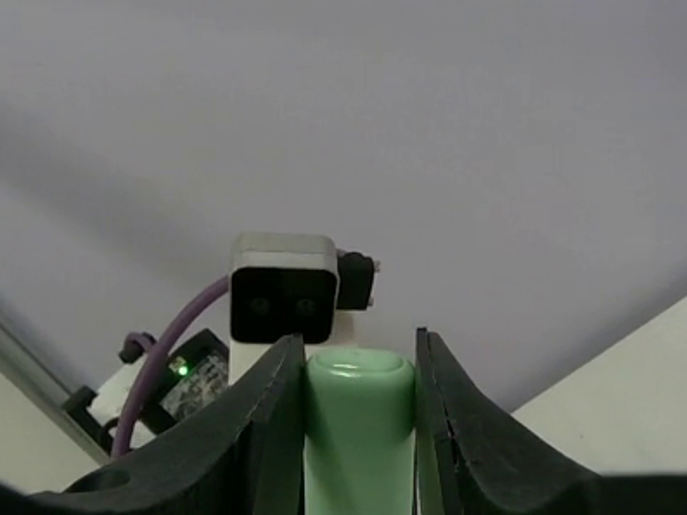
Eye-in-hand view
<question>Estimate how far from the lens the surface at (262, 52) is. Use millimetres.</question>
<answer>645 millimetres</answer>
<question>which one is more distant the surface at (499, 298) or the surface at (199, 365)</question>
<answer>the surface at (499, 298)</answer>
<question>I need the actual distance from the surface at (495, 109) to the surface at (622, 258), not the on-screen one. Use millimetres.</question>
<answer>209 millimetres</answer>
